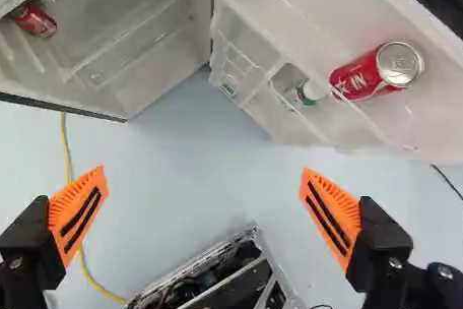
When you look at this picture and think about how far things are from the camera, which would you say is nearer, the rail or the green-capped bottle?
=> The rail.
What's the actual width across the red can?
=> Approximately 50mm.
